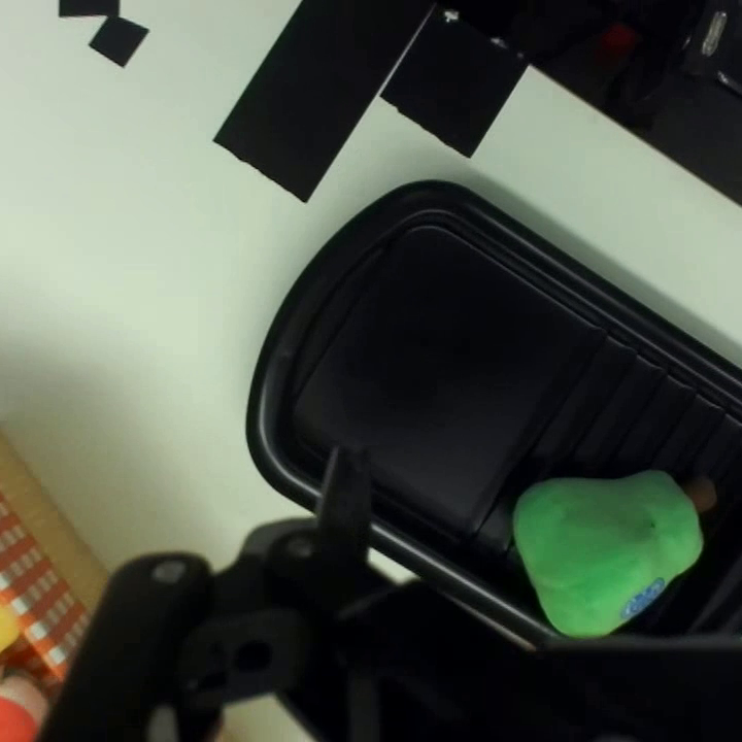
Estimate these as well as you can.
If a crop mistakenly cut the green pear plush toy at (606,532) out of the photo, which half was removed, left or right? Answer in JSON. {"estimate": "right"}
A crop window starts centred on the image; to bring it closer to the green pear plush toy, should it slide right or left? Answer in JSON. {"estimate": "right"}
